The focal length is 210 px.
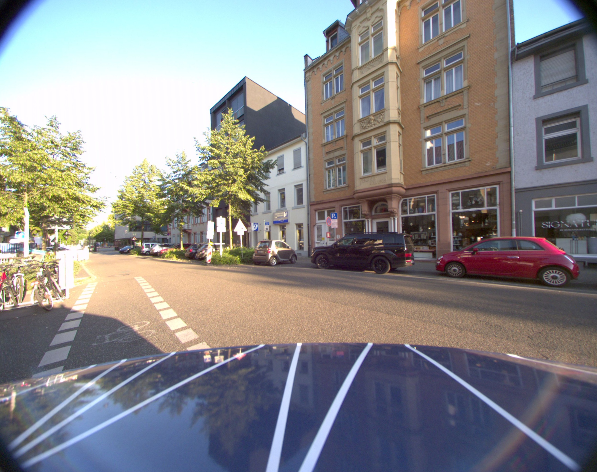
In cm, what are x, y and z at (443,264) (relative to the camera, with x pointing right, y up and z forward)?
(544, -97, 794)

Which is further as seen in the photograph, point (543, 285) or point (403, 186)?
point (403, 186)

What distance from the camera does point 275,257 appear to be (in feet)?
40.3

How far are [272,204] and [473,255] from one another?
1643 centimetres

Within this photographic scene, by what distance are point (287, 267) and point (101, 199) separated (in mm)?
16081

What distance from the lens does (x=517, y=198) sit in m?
9.43

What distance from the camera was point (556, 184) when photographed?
8646 millimetres

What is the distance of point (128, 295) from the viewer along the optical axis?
263 inches

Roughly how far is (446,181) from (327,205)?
25.1 feet

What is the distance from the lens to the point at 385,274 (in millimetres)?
8409

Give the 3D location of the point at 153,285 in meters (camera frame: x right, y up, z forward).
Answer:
(-5.58, -1.81, 8.00)

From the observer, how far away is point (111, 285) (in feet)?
27.6

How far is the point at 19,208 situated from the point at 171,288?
6700mm

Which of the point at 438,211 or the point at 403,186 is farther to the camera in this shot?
the point at 403,186

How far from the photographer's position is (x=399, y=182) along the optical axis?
11.9 meters

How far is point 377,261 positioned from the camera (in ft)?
28.2

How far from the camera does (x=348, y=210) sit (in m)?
15.5

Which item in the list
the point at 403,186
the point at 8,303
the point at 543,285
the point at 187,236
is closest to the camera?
the point at 8,303

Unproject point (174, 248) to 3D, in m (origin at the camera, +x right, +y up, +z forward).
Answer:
(-13.73, -1.11, 22.93)

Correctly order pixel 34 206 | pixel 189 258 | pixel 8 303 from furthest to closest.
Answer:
pixel 189 258 → pixel 34 206 → pixel 8 303

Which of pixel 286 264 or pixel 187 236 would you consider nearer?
pixel 286 264

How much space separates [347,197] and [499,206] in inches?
314

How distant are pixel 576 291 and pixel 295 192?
53.3ft
